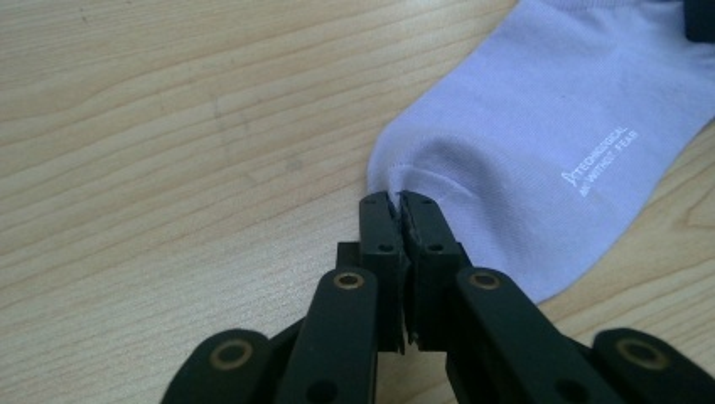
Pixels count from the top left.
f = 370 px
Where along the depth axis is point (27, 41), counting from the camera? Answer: 0.146 m.
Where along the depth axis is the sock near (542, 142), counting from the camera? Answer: 0.125 m.
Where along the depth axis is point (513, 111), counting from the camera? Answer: 0.136 m.
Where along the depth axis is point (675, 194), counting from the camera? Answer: 0.128 m.
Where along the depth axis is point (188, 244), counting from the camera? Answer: 0.116 m.
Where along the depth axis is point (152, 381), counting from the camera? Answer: 0.100 m.
